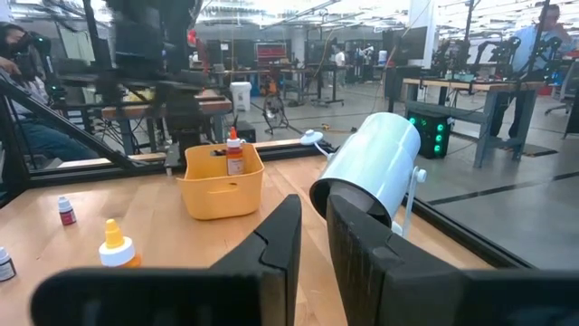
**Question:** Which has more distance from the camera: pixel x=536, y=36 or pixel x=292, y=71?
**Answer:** pixel x=292, y=71

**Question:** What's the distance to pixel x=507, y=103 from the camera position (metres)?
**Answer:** about 2.91m

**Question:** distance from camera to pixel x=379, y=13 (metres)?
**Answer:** about 4.17m

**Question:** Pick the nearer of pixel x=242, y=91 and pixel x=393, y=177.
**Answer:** pixel x=393, y=177

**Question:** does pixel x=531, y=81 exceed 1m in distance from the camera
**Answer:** yep

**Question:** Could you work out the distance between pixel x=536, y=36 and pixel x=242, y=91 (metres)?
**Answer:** about 3.10m

